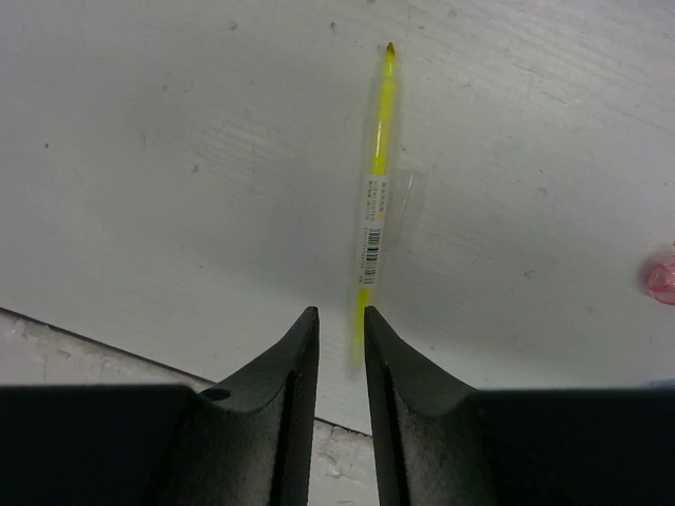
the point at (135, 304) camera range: 0.199 metres
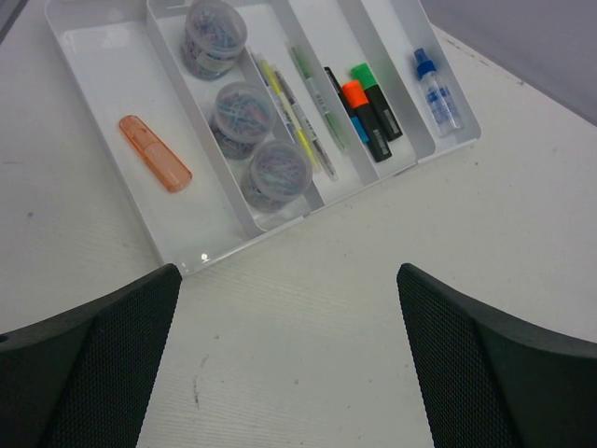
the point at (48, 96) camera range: 0.331 metres
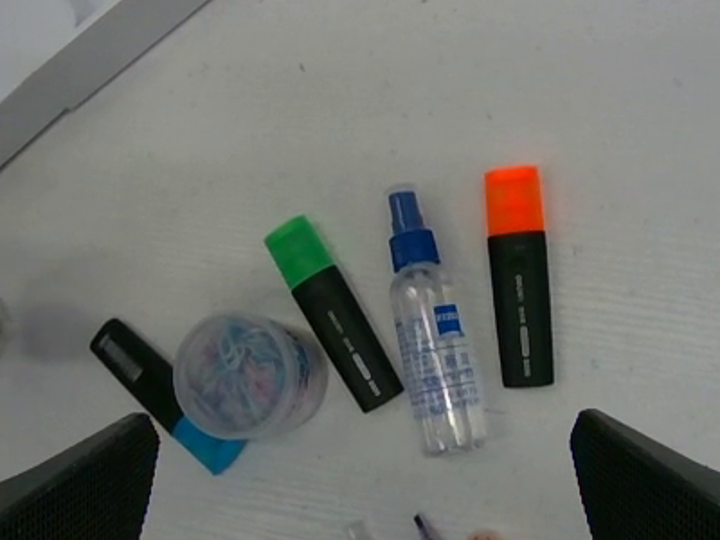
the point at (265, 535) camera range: 0.358 metres
